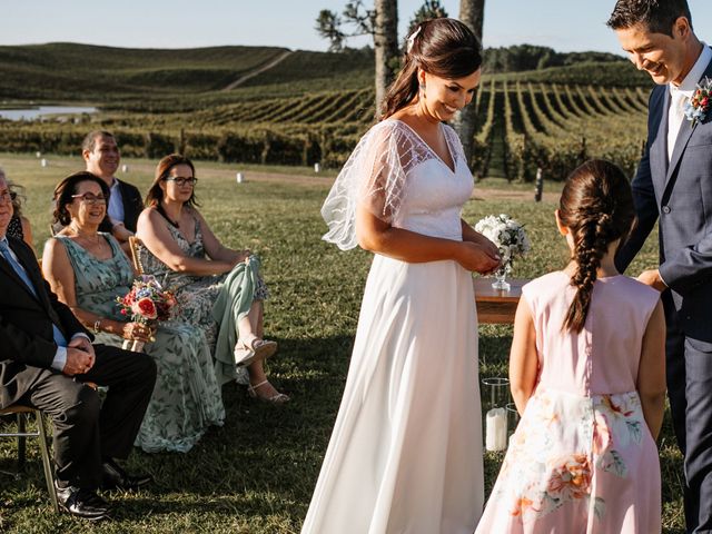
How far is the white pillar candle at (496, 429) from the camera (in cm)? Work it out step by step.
Opposite edges: (496, 407), (496, 452)
Physical size ~ 25.9 cm
Apparent size = 452 - 407 = 45 px
Focal length ~ 870 px
Depth = focal length * physical size / apparent size = 870 * 25.9 / 45 = 500.7 cm
